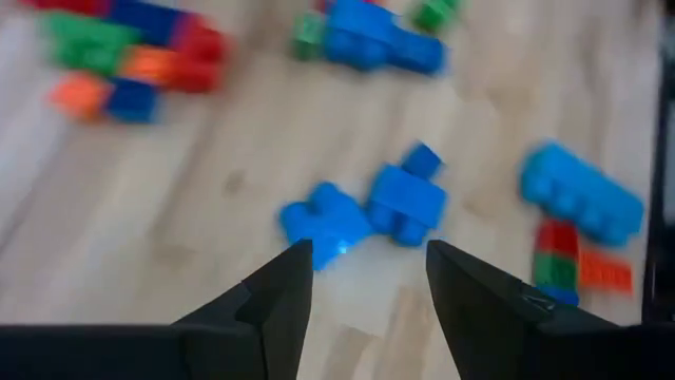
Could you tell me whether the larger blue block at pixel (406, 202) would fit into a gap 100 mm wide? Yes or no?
yes

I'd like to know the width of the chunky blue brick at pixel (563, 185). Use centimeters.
about 6.3 cm

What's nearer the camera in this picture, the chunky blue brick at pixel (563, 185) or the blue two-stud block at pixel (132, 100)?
the blue two-stud block

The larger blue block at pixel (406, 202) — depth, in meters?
about 0.302 m

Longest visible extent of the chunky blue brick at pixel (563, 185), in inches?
about 5.3 in

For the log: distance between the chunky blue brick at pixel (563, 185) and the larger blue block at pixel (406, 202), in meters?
about 0.174 m

